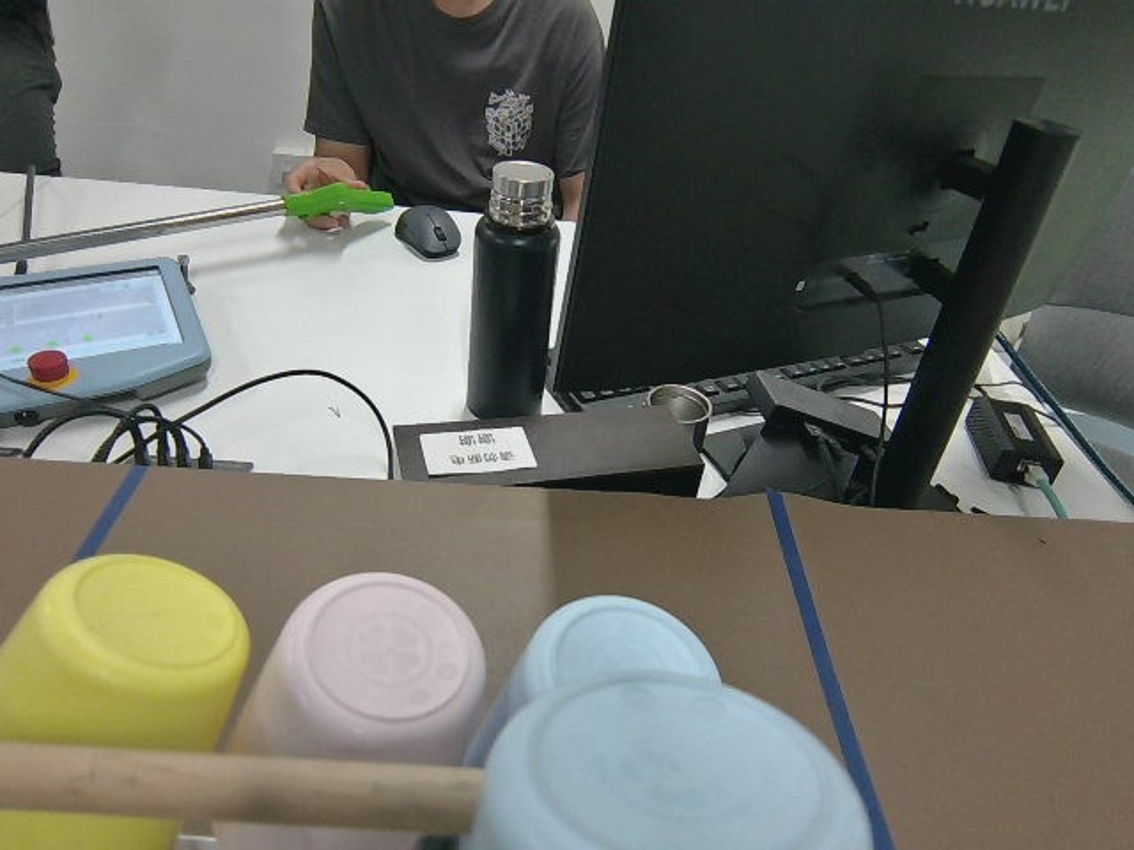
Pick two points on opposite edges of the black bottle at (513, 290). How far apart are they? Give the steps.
Real span ≈ 6.5 cm
Edges: (473, 286), (551, 294)
Span in the image = √((551 − 473)² + (294 − 286)²) = 78 px
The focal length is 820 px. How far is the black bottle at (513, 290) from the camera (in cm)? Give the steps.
Depth = focal length × real span ÷ span in the image = 820 × 6.5 ÷ 78 = 68.3 cm
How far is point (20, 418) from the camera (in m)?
0.659
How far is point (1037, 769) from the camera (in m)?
0.397
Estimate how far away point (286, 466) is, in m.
0.669
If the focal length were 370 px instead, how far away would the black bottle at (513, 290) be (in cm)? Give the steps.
Depth = focal length × real span ÷ span in the image = 370 × 6.5 ÷ 78 = 30.8 cm
